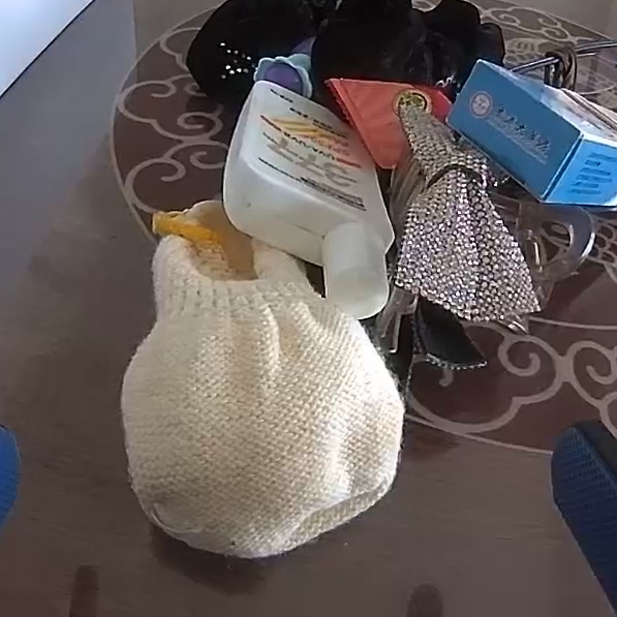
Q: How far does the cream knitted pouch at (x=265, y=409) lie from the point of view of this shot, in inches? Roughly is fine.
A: Approximately 5 in
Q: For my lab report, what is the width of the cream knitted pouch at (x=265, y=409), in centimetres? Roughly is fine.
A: Approximately 6 cm
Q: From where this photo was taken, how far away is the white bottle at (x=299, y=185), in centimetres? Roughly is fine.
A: Approximately 17 cm
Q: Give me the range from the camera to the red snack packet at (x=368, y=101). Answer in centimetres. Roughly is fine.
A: Approximately 22 cm
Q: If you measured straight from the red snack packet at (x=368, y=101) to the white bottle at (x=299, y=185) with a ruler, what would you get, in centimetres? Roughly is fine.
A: Approximately 6 cm
